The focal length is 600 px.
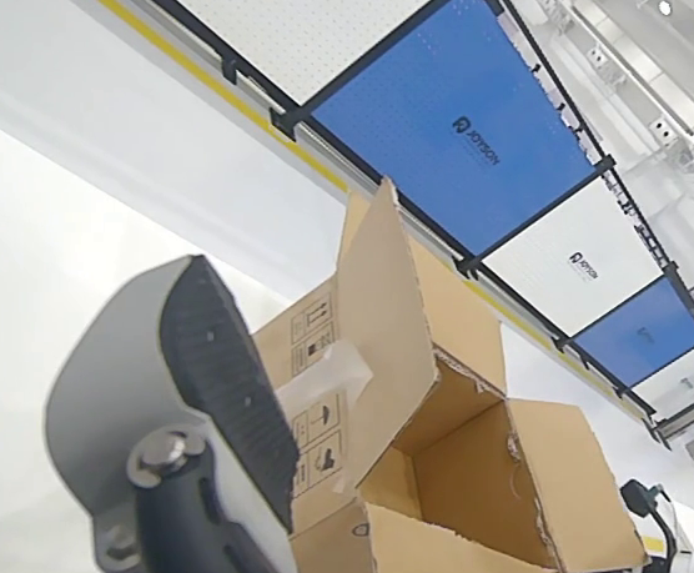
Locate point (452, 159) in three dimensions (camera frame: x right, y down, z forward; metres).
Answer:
(0.542, -0.672, 3.110)

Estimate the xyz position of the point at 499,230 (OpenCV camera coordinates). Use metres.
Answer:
(0.912, -0.343, 3.548)

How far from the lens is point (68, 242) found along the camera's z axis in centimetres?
61.0

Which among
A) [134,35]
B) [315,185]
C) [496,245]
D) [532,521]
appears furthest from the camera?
[496,245]

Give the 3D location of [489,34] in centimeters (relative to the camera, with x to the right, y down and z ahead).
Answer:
(63.0, -116.0, 263.7)

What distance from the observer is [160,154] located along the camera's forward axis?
6.468ft

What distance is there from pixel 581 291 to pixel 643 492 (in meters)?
3.633

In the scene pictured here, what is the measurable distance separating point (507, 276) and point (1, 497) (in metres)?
3.663

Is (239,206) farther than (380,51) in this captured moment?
No

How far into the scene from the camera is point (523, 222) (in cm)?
353.4

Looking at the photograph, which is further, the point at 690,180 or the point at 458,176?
the point at 690,180

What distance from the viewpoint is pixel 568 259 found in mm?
3851

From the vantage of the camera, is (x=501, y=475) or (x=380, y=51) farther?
(x=380, y=51)

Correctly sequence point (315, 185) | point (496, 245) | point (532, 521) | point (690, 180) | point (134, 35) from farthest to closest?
point (690, 180) → point (496, 245) → point (315, 185) → point (134, 35) → point (532, 521)

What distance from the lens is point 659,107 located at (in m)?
8.291

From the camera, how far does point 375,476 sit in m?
0.727

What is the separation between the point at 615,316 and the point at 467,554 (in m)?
4.532

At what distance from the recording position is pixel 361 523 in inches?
16.25

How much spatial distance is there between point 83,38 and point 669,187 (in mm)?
8370

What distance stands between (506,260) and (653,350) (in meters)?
2.288

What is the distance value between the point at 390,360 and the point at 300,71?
2437 mm

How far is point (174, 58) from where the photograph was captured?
94.76 inches

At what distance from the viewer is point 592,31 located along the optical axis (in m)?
8.726
